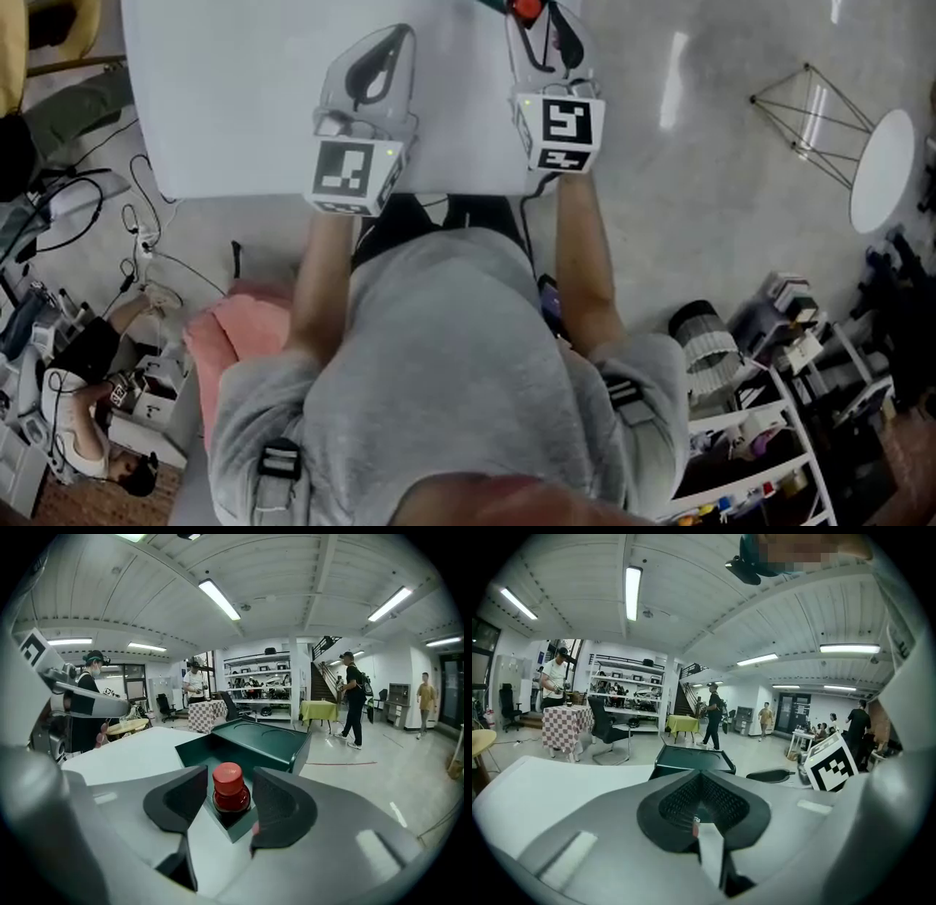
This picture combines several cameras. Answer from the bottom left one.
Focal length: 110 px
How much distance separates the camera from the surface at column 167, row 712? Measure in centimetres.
In this image, the depth of the surface at column 167, row 712 is roughly 405.1 centimetres.
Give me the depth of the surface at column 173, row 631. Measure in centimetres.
In this image, the depth of the surface at column 173, row 631 is roughly 246.3 centimetres.
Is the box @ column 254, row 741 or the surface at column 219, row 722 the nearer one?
Between the box @ column 254, row 741 and the surface at column 219, row 722, the lens is nearest to the box @ column 254, row 741.
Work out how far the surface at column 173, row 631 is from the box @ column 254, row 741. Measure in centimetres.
A string stretched from the surface at column 173, row 631 to the box @ column 254, row 741 would measure 372.7 centimetres.
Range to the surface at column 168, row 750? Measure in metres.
From the lens, the surface at column 168, row 750 is about 0.379 metres away.
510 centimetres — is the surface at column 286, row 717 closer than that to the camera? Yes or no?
yes
